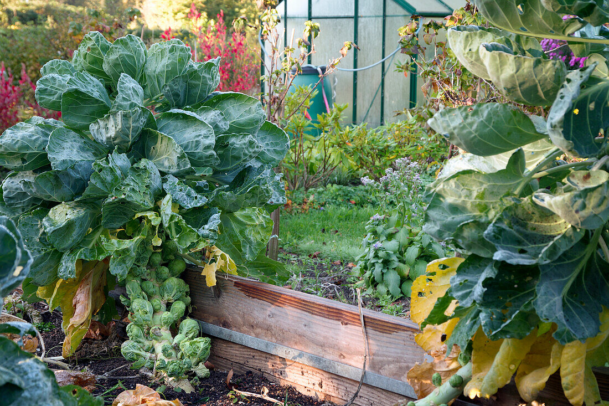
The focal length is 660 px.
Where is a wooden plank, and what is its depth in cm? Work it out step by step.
Pixel: (308, 323)
Edges: (182, 276), (423, 356)
Size in pixels = sqrt((423 - 182)^2 + (356 - 276)^2) = 254 px
True size ≈ 75.3 cm
Depth = focal length * true size / size in pixels = 660 * 75.3 / 254 = 195.7 cm
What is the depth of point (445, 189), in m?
1.532
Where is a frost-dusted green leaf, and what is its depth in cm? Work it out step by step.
Pixel: (486, 127)
Edges: (427, 122), (546, 134)
Size in pixels = sqrt((546 - 427)^2 + (134 - 122)^2) = 120 px
True size ≈ 26.7 cm
Depth = focal length * true size / size in pixels = 660 * 26.7 / 120 = 146.8 cm
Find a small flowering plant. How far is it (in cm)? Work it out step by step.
Pixel: (396, 234)
Edges: (391, 294), (404, 158)
Size in pixels = sqrt((404 - 391)^2 + (294 - 158)^2) = 137 px
True size ≈ 61.3 cm
Depth = focal length * true size / size in pixels = 660 * 61.3 / 137 = 295.3 cm
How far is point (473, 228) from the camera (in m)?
1.490
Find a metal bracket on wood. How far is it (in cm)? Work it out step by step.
Pixel: (309, 360)
Edges: (199, 323), (414, 393)
Size in pixels = sqrt((414 - 199)^2 + (393 - 323)^2) = 226 px
True size ≈ 66.5 cm
Depth = focal length * true size / size in pixels = 660 * 66.5 / 226 = 194.2 cm
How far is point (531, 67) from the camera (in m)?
1.435
